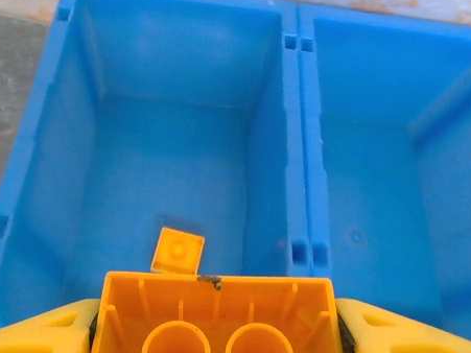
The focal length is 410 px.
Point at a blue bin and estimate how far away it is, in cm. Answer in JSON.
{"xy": [160, 122], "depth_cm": 34.5}
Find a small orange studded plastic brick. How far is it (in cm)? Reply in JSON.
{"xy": [179, 252], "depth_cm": 28.6}
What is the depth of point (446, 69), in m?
0.314
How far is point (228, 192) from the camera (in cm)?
32.6
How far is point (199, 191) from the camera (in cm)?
32.4
